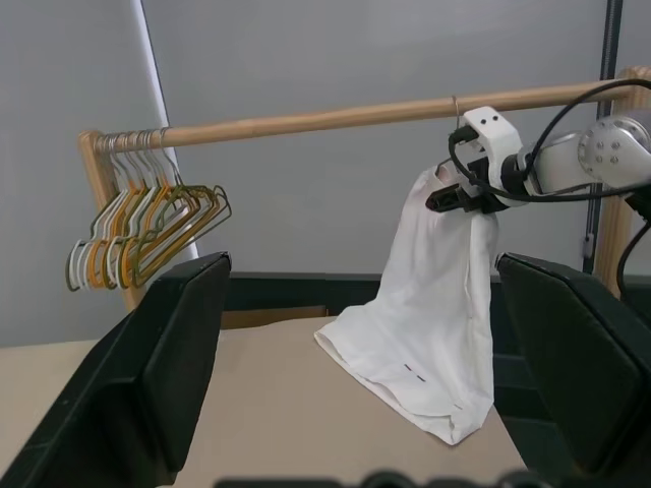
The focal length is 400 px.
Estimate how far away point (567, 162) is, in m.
0.358
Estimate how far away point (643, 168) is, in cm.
30.8
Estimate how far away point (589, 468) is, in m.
0.069
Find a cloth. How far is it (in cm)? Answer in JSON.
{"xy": [417, 345], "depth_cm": 52.6}
